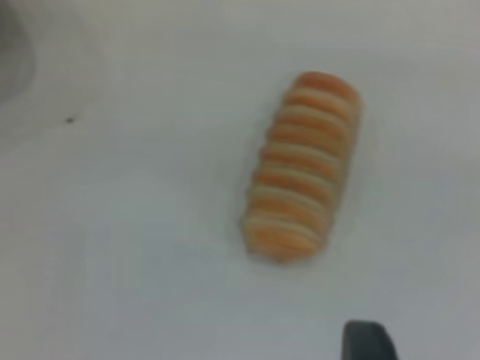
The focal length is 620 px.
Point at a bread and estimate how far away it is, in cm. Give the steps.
Pixel: (297, 183)
Edge pixels: (275, 259), (330, 75)
Apparent size = √((330 − 275)² + (259 − 75)²) = 192 px
Actual size ≈ 14.2 cm
Depth = focal length × actual size ÷ apparent size = 620 × 14.2 ÷ 192 = 45.9 cm
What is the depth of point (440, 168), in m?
0.464
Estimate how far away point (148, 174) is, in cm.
47.6
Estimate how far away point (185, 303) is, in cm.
43.6
